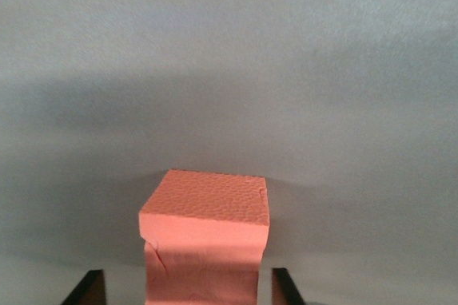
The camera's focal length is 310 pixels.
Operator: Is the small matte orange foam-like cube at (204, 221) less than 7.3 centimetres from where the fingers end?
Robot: yes
